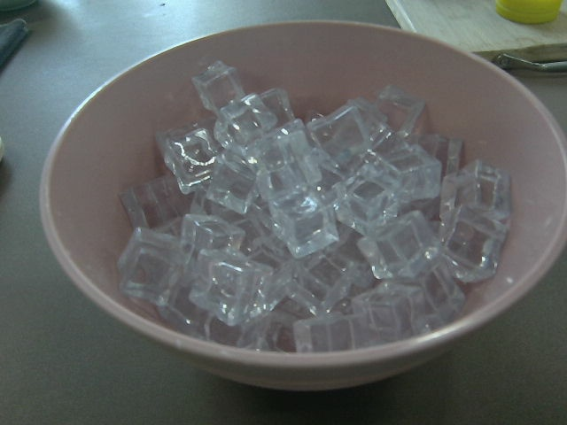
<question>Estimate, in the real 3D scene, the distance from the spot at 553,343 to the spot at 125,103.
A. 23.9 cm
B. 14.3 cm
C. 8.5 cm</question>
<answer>A</answer>
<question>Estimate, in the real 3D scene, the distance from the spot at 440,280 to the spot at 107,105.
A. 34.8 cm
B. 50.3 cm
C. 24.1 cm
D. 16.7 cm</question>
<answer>D</answer>
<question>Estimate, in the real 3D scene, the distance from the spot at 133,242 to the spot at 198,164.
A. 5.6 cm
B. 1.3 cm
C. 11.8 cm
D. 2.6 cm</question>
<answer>A</answer>
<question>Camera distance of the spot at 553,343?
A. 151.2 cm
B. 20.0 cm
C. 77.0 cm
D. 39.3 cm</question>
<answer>B</answer>
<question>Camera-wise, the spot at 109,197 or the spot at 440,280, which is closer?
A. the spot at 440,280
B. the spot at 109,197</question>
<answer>A</answer>
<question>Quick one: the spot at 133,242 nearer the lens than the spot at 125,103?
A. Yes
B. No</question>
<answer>A</answer>
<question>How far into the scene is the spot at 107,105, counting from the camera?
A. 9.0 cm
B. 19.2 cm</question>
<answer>B</answer>
